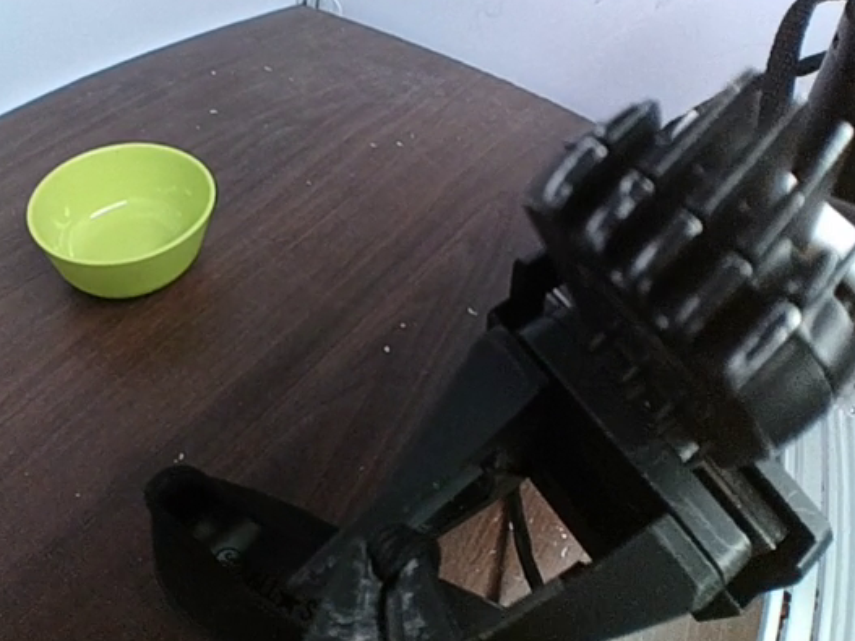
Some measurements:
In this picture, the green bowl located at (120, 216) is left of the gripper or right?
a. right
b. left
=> b
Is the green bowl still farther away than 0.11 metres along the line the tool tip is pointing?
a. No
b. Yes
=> b
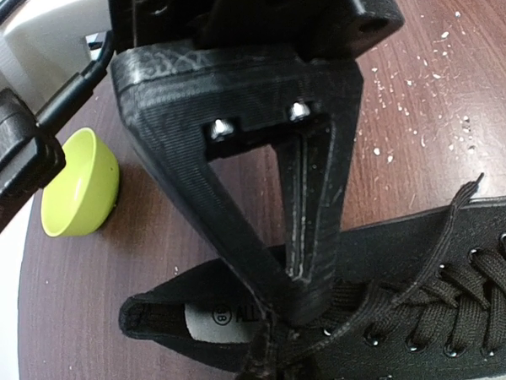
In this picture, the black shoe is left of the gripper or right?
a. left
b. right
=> b
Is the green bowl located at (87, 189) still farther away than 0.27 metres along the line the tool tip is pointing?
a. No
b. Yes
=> a
